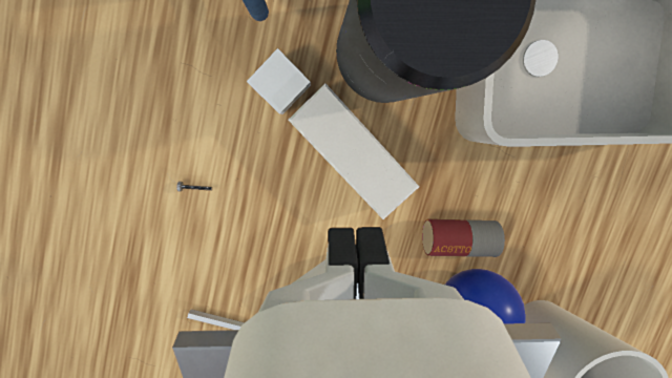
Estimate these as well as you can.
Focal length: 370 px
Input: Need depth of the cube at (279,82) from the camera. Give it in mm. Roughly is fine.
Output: About 221 mm.
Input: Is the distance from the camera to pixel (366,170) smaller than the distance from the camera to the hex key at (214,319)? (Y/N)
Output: Y.
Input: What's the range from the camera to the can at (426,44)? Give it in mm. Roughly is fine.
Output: About 131 mm.
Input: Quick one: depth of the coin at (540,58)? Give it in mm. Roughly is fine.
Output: About 250 mm.
